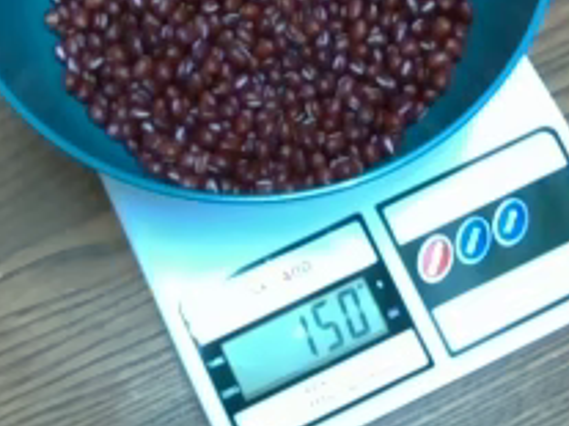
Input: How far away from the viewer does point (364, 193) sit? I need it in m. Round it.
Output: 0.30
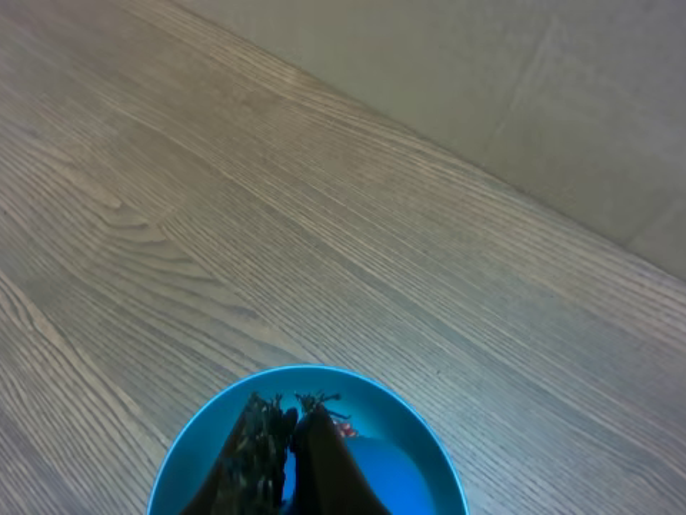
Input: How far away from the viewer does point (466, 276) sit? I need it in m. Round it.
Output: 0.42
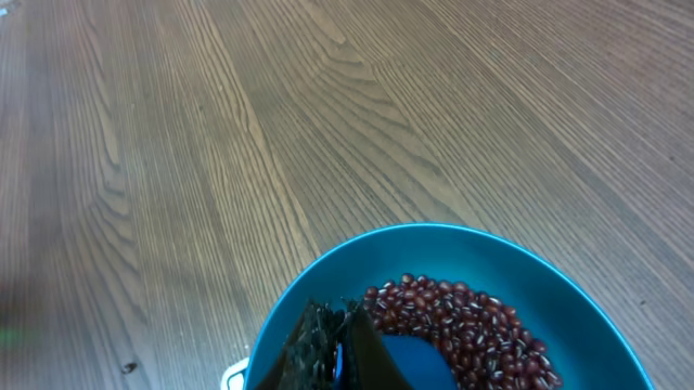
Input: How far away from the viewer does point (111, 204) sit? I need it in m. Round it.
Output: 0.37
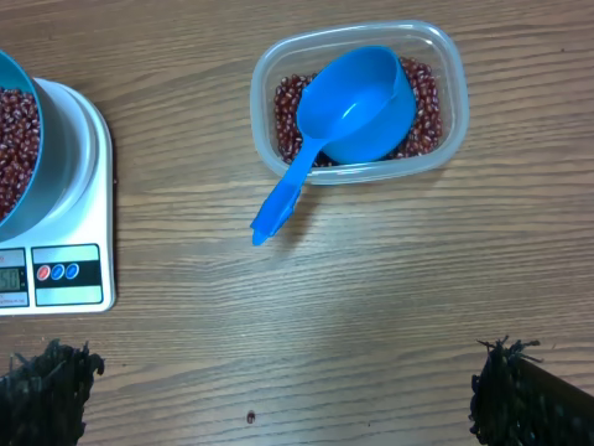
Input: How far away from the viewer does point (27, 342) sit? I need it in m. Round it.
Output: 0.38
